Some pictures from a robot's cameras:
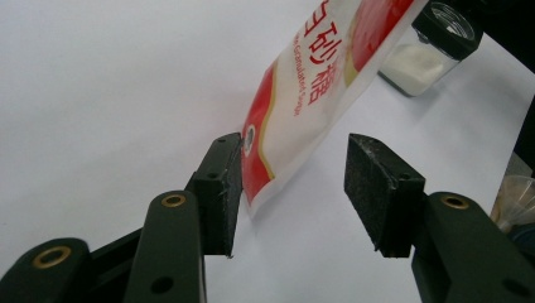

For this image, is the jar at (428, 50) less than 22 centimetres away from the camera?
no

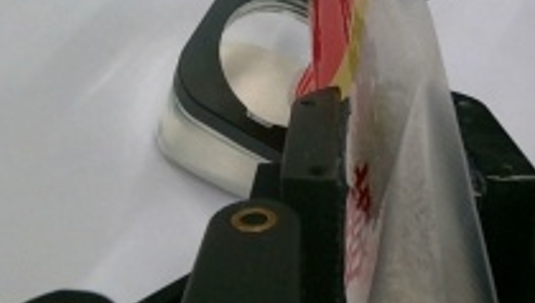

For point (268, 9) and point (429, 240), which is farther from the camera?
point (268, 9)

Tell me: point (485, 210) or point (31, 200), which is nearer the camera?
point (485, 210)

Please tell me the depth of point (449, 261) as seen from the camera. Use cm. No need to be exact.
7 centimetres

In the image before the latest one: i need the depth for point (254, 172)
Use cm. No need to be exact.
17 centimetres

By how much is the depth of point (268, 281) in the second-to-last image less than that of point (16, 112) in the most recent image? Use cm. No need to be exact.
8 centimetres

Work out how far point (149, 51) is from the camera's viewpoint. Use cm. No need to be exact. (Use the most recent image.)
29 centimetres

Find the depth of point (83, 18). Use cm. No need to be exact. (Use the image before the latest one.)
23 centimetres

